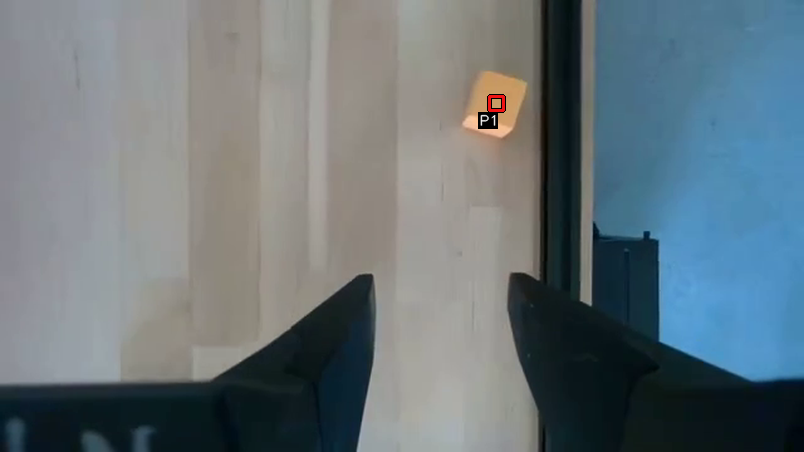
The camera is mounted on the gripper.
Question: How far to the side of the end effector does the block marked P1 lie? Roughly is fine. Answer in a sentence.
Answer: I'd say 5cm to the right.

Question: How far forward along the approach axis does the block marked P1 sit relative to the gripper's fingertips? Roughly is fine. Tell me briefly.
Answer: Looks like 17cm.

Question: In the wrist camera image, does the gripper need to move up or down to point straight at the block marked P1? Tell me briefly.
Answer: Up.

